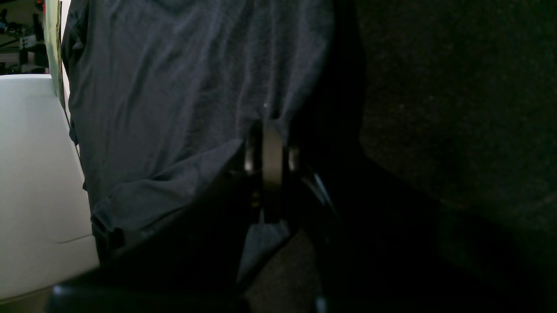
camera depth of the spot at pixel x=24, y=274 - 54 cm
